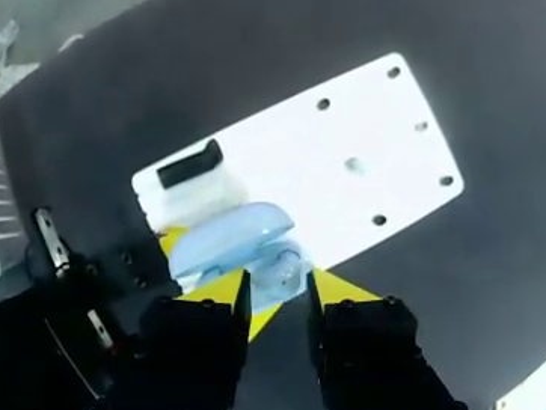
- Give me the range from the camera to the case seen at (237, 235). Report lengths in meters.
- 0.108 m
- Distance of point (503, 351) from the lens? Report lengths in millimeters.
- 298 mm
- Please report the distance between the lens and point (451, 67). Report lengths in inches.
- 11.0 in
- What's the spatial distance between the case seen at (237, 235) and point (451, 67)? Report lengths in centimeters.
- 30.7 cm
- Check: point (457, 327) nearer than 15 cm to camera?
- no
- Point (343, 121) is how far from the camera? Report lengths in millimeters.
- 281 mm
